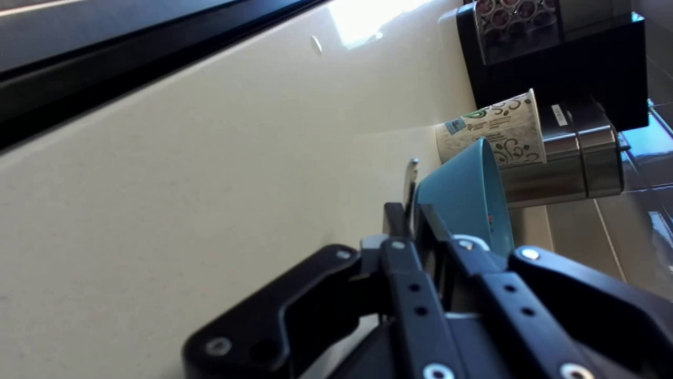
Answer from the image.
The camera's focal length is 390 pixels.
Figure out whether the spot at pixel (477,263) or the spot at pixel (104,23) is nearer the camera.
A) the spot at pixel (477,263) B) the spot at pixel (104,23)
A)
Tell me if the spot at pixel (263,186) is nearer to the camera than 30 cm.
A) Yes B) No
A)
What is the distance between the spot at pixel (144,121) and the spot at pixel (477,263), measured point to point?
A) 7.0 cm B) 11.2 cm
B)
Which object has the greater depth, the spot at pixel (144,93) or the spot at pixel (638,217)?
A) the spot at pixel (144,93) B) the spot at pixel (638,217)
B)
Let me know the depth of the spot at pixel (589,175).
A) 622.1 cm B) 288.6 cm C) 133.9 cm D) 62.1 cm
D)
What depth does the camera see the spot at pixel (144,121) at?
A) 12.2 cm B) 3.3 cm C) 23.6 cm D) 6.3 cm
A)
